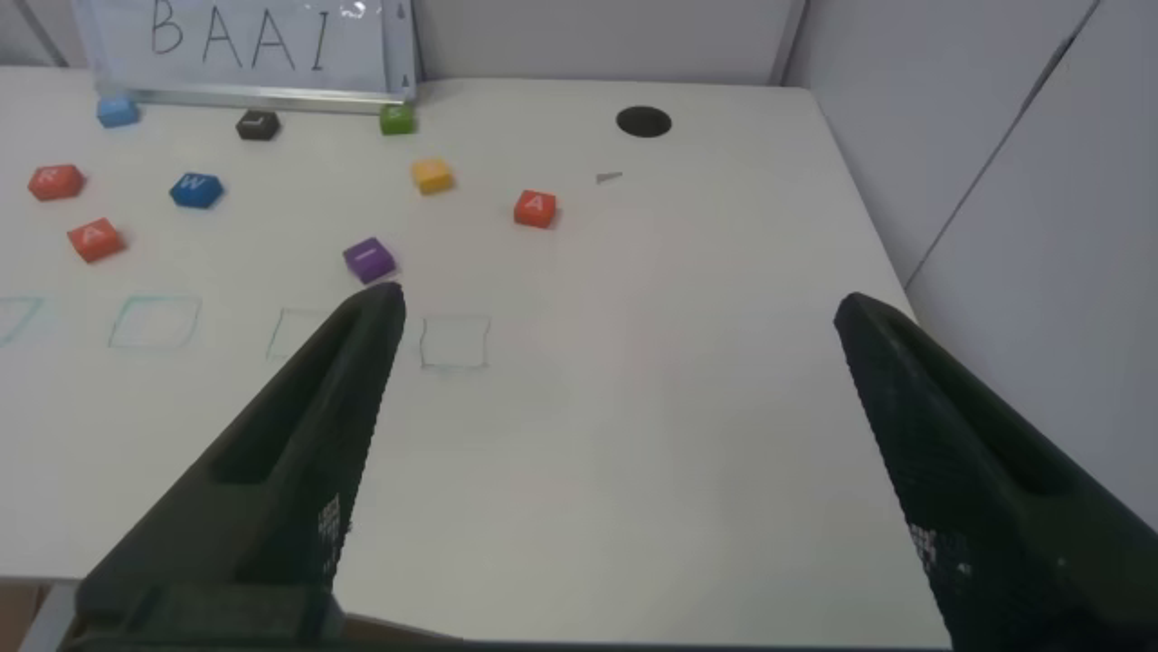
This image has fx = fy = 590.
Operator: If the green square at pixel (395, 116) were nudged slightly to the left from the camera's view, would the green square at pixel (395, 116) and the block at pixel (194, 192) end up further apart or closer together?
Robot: closer together
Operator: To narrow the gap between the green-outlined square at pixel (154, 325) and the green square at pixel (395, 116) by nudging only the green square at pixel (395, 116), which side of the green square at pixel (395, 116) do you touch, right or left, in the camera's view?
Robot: right
